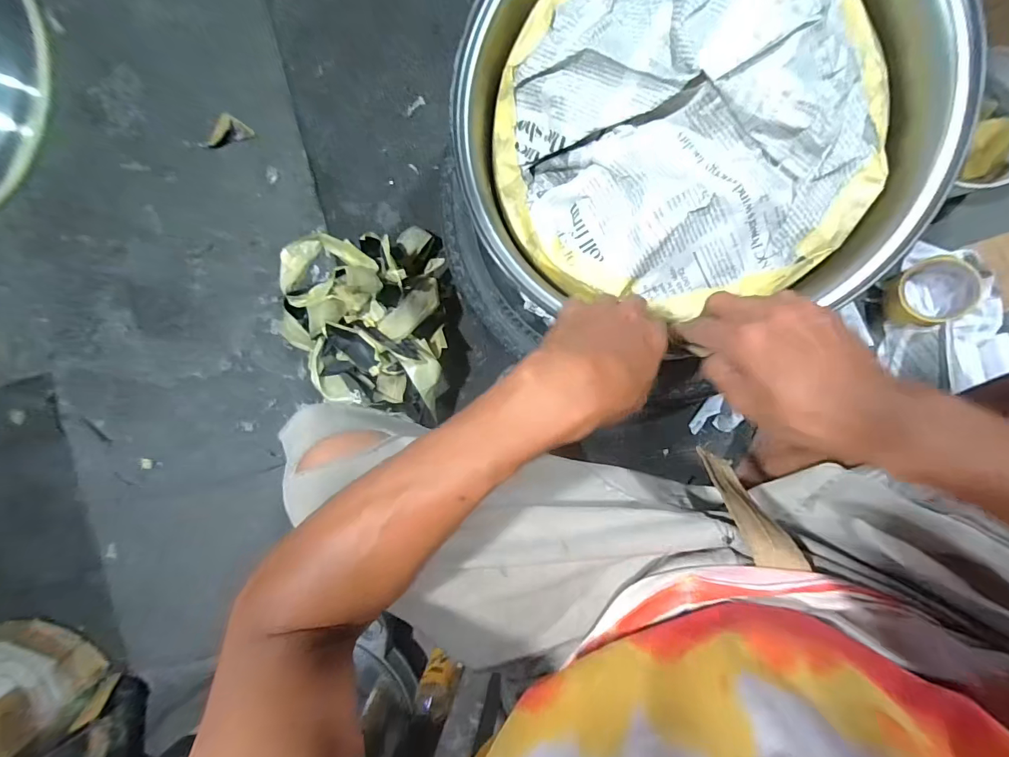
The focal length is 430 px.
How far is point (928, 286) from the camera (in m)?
0.560
